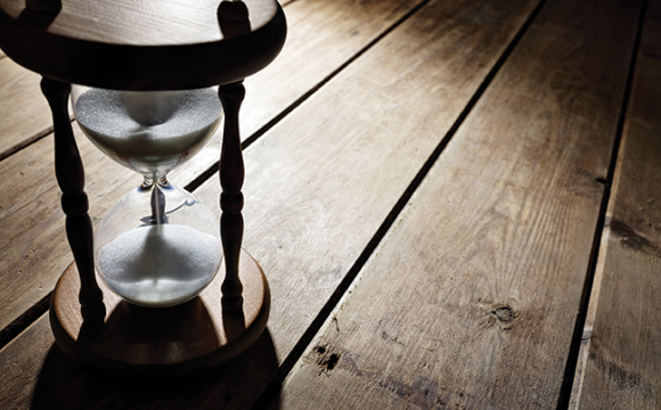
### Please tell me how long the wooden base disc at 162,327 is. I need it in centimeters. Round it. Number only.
10

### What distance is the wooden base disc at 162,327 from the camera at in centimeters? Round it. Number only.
43

